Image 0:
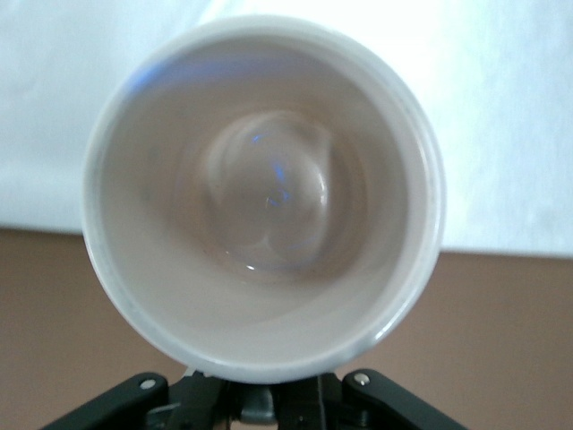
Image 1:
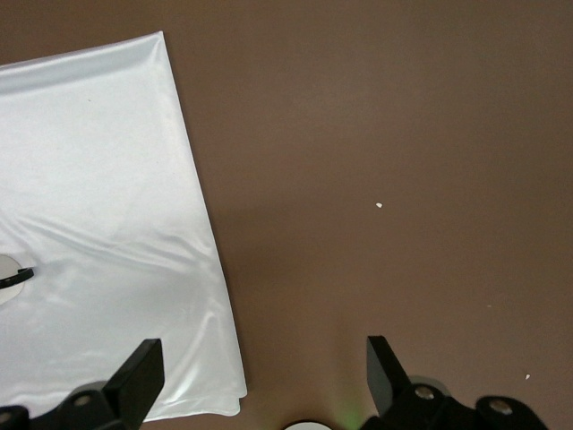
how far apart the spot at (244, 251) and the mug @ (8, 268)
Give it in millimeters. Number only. 415
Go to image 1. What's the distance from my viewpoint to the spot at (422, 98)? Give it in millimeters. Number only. 588
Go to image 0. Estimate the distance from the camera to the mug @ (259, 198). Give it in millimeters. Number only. 167
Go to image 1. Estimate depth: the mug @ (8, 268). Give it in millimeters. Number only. 602
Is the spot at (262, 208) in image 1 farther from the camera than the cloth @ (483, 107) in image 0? yep
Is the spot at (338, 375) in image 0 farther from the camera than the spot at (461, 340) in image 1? nope
